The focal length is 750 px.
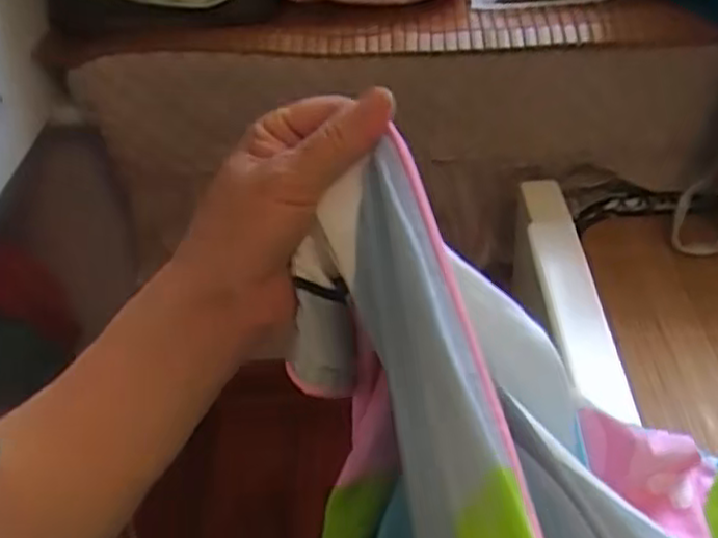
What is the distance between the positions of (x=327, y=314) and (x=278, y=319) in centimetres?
2.3

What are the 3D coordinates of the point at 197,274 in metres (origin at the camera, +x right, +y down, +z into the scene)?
(-0.070, 0.002, 0.329)

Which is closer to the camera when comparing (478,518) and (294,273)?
(478,518)

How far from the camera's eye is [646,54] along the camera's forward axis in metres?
0.881

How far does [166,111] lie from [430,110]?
33.8 cm

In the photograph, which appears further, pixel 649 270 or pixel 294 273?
pixel 649 270

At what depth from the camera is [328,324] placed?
0.355 meters

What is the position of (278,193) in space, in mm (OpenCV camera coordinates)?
(-34, -32, 318)

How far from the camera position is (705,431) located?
0.784 metres

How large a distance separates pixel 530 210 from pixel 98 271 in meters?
0.632

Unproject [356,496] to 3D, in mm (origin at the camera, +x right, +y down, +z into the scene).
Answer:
(-1, 120, 400)

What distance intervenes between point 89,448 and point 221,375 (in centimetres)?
7.2

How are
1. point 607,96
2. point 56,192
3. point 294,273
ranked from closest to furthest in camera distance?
point 294,273 < point 607,96 < point 56,192

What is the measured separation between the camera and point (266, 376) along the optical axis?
1137 millimetres

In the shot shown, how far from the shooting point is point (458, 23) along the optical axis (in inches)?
35.17

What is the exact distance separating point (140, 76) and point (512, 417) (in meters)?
0.763

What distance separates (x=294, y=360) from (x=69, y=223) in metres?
0.812

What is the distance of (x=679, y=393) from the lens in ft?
2.689

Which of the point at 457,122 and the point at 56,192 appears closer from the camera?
the point at 457,122

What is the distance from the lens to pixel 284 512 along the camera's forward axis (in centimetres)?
122.8

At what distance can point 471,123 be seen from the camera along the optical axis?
0.941 meters

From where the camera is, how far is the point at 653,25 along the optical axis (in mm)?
889

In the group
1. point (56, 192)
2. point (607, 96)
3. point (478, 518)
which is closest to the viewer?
point (478, 518)
